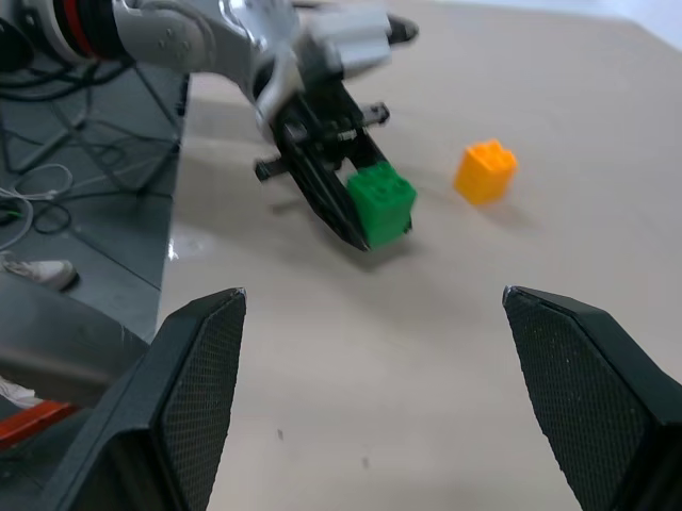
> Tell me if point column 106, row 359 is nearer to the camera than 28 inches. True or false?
True
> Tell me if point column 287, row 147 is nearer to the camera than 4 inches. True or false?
False
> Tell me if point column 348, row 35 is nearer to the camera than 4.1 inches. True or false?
False
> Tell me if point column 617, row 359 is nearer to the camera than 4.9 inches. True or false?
True
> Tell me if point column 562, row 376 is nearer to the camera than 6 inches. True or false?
True
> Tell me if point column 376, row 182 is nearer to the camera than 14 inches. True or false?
True
